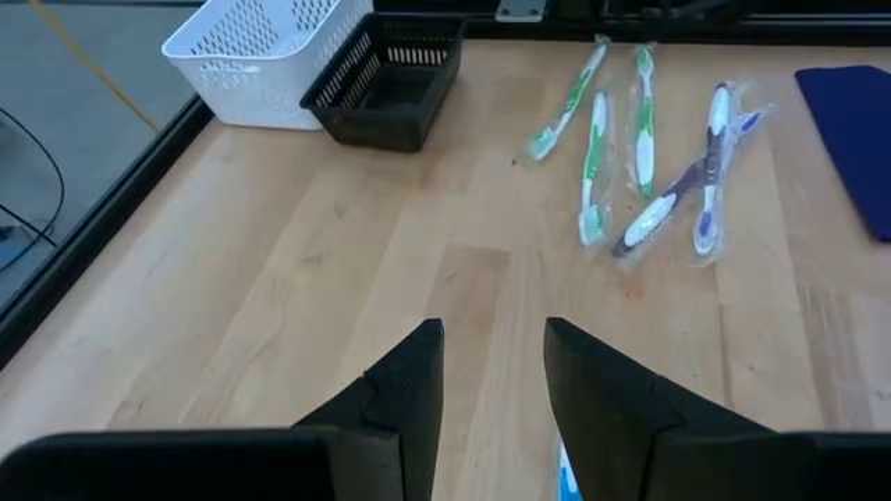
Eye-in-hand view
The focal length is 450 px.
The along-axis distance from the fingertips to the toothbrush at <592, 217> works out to 22.8 centimetres.
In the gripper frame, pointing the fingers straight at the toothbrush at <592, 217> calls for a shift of 9.5 centimetres right and 3.3 centimetres down.
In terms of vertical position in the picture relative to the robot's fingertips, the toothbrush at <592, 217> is further up.
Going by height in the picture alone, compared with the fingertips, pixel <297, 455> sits lower.
